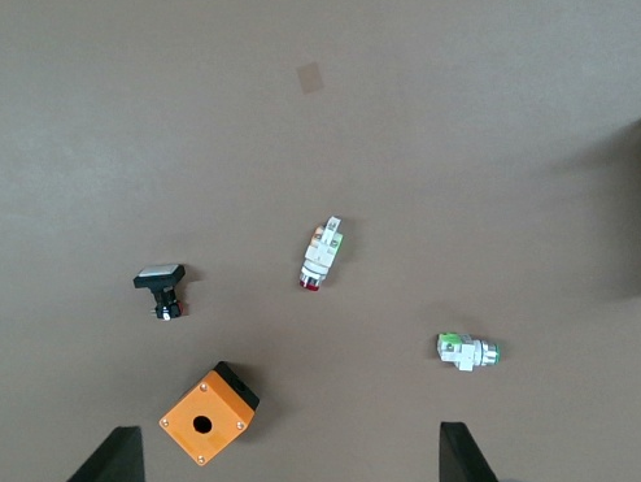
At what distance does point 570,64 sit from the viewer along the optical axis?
51.7cm

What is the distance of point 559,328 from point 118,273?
52.0 centimetres

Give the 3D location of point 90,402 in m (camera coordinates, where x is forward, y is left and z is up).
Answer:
(0.642, 0.296, -0.207)

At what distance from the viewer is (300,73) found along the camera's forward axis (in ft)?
1.803

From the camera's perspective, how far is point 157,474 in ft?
2.125

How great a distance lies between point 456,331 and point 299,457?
0.821 feet

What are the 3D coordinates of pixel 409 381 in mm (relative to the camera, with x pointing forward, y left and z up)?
(589, -105, -165)

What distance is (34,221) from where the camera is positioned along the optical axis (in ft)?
2.008

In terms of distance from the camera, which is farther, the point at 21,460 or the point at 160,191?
the point at 21,460

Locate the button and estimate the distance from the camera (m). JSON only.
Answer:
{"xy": [322, 255], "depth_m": 0.540}

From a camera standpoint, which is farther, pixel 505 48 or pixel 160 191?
pixel 160 191

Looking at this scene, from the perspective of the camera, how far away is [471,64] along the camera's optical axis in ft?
1.733

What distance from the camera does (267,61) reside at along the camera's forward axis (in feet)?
1.810

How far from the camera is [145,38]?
1.847 ft

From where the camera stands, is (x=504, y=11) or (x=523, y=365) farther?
(x=523, y=365)

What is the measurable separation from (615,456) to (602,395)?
0.255ft

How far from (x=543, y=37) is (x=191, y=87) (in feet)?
1.247

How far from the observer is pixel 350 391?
1.967 feet
